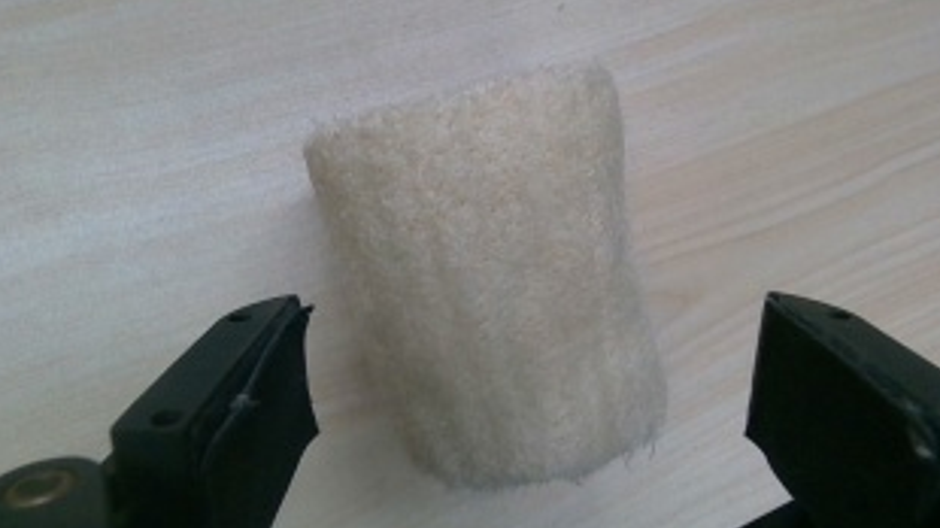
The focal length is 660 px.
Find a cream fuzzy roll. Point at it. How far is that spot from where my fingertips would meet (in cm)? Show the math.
Where the fingertips would meet: pixel (523, 338), depth ~ 11.4 cm
Cream fuzzy roll: pixel (468, 180), depth ~ 11.5 cm
Ahead = object depth - fingertip depth = 11.5 - 11.4 = 0.1 cm
Right of the fingertips ~ -0.9 cm
Down from the fingertips ~ -2.7 cm
Total distance = sqrt(ahead**2 + right**2 + down**2) = sqrt(0.1**2 + (-0.9)**2 + (-2.7)**2) = 2.8 cm
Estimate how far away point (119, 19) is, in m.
0.160
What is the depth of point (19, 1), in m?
0.155
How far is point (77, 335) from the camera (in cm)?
15.9
